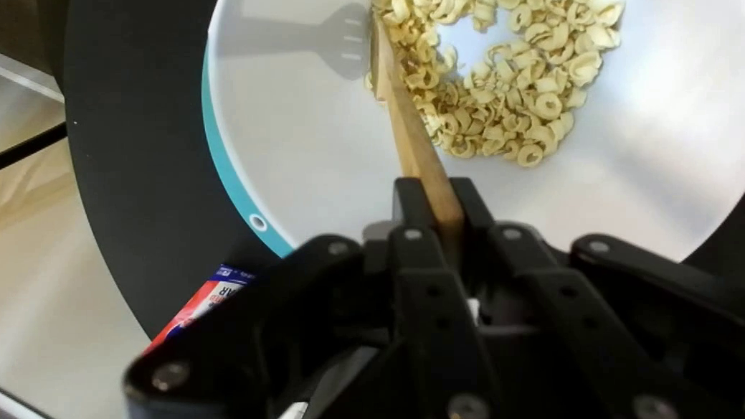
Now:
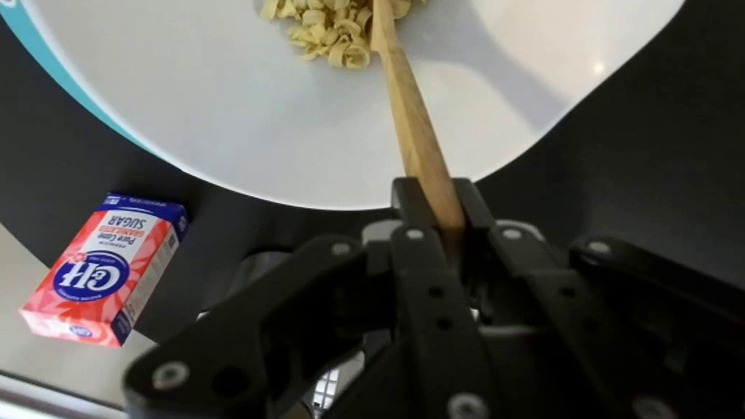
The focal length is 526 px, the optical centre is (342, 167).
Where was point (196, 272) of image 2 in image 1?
hidden
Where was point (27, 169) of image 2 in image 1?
[153, 233]
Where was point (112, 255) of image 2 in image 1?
hidden
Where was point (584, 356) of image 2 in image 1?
on the gripper
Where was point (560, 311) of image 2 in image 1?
on the gripper
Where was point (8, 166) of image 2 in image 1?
[137, 227]
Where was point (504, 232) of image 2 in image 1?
on the gripper
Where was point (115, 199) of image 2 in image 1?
[227, 271]
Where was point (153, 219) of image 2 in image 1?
hidden
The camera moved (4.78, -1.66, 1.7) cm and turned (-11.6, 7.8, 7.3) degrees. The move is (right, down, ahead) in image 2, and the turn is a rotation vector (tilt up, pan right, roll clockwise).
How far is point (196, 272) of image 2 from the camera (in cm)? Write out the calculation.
Same point in image 1: hidden, so can't triangulate
Depth ≈ 71.5 cm
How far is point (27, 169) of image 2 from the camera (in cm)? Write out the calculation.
Same point in image 1: (153, 233)
Lens distortion: small
Without the rotation = (153, 233) rotated by (11.6, -7.8, -7.3) degrees = (74, 156)
Parallax in x = 74 - 27 = 47 px
Pixels from centre = 74 - 342 = -268 px
Depth = (focal length × move right - pixels from centre × move ahead) / parallax = (526 × 4.78 - (-268) × 1.7) / 47 = (2514.28 - (-455.6)) / 47 = 2969.88 / 47 = 63.2 cm
